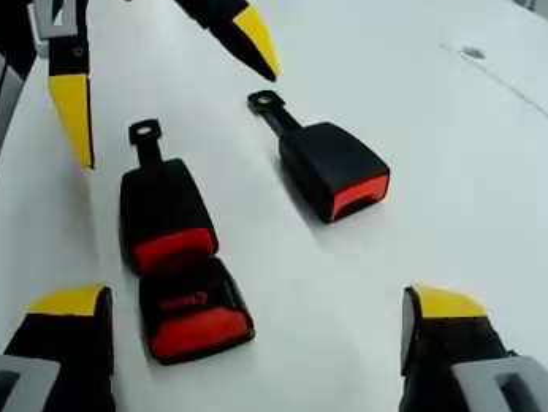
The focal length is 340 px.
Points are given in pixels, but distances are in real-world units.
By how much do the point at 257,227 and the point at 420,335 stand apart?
0.135 m

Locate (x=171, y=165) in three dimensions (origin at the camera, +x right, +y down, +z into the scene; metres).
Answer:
(-0.065, -0.025, 0.204)

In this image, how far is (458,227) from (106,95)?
1.116 ft

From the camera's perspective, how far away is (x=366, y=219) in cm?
21.2

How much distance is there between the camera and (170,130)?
266 millimetres

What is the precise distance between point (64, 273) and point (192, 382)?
104 millimetres

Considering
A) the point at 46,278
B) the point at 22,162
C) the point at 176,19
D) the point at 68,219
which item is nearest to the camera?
the point at 46,278

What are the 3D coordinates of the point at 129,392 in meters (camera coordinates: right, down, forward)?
(-0.068, 0.097, 0.138)

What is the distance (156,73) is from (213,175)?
178 millimetres

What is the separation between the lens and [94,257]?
18.7 centimetres

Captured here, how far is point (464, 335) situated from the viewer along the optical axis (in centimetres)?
7.9

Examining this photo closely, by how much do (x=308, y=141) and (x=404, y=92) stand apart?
0.519 feet

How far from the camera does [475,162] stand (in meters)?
0.245

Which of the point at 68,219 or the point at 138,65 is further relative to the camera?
the point at 138,65

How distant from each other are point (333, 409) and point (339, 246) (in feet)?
0.316

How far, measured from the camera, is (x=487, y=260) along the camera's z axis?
0.615ft

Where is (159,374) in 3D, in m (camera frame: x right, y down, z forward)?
(-0.054, 0.088, 0.147)

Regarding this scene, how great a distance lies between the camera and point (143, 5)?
51.4 centimetres

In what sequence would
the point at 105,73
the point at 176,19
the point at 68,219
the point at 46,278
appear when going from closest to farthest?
the point at 46,278 → the point at 68,219 → the point at 105,73 → the point at 176,19

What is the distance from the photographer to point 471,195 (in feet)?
0.728

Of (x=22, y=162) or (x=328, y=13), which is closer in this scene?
(x=22, y=162)

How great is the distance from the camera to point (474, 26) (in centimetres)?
47.1

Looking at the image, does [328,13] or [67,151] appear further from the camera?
[328,13]
